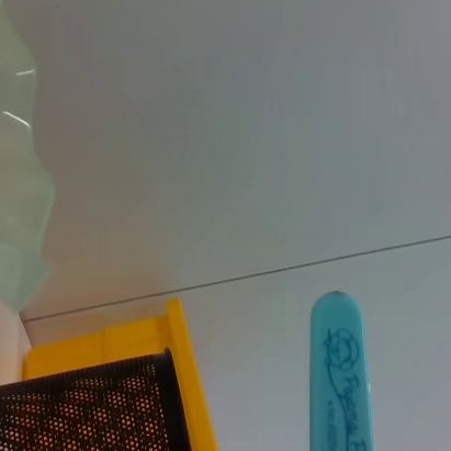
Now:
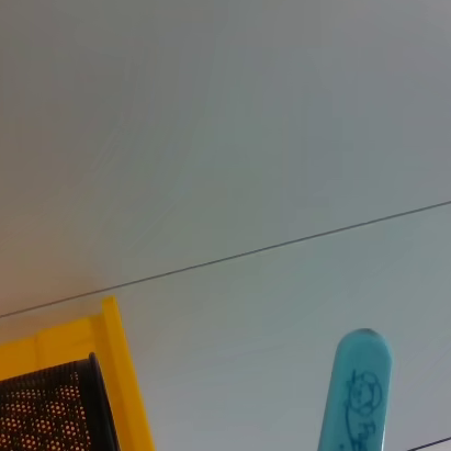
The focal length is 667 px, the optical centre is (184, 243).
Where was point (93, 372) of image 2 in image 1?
[170, 366]
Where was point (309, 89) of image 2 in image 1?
[387, 100]
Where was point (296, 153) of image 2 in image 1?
[369, 164]
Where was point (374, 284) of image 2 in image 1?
[441, 302]
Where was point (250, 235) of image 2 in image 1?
[317, 245]
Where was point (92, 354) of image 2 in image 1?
[167, 350]
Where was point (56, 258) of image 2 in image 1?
[125, 258]
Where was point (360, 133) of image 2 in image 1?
[436, 147]
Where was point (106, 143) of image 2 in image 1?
[182, 147]
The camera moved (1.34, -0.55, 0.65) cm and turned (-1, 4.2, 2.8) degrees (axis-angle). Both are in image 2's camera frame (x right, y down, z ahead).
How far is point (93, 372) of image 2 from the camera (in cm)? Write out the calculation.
In image 1: (170, 366)
Lens distortion: small
Without the rotation = (170, 366) rotated by (1, -4.2, -2.8) degrees = (127, 356)
Disparity in x = 127 - 93 = 34 px
Pixels from centre = 127 - 184 = -57 px
Depth = (focal length · move right - pixels from centre · move ahead) / disparity = (667 · 1.34 - (-57) · 0.65) / 34 = (893.78 - (-37.05)) / 34 = 930.83 / 34 = 27.4 cm
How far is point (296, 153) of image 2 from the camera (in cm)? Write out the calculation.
In image 1: (369, 164)
Lens distortion: small
Without the rotation = (369, 164) rotated by (1, -4.2, -2.8) degrees = (313, 146)
Disparity in x = 313 - 296 = 17 px
Pixels from centre = 313 - 184 = 129 px
Depth = (focal length · move right - pixels from centre · move ahead) / disparity = (667 · 1.34 - 129 · 0.65) / 17 = (893.78 - 83.85) / 17 = 809.93 / 17 = 47.6 cm
